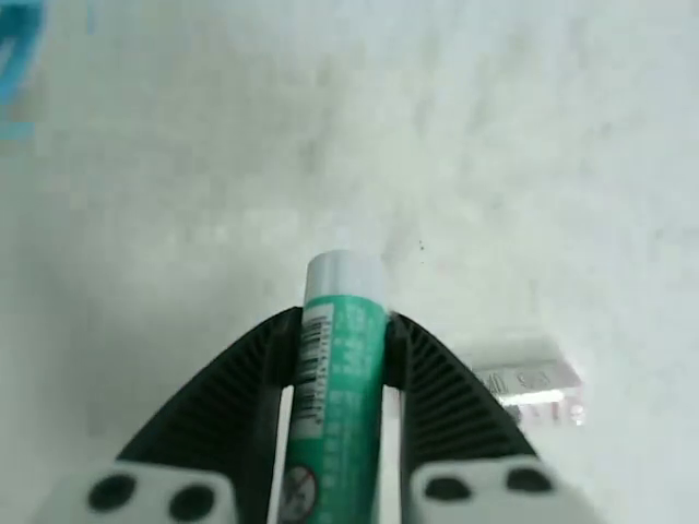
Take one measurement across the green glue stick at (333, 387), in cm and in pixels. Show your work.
Physical size ≈ 2.0 cm
Edge pixels: (294, 385), (382, 391)
Size in pixels = sqrt((382 - 294)^2 + (391 - 385)^2) = 88 px
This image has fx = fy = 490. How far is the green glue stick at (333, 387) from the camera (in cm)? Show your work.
Depth = focal length * physical size / size in pixels = 490 * 2.0 / 88 = 11.1 cm
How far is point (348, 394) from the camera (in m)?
0.11
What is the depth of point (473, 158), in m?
0.16
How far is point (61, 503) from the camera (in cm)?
7.0
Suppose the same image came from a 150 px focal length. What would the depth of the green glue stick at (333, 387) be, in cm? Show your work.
Depth = focal length * physical size / size in pixels = 150 * 2.0 / 88 = 3.4 cm
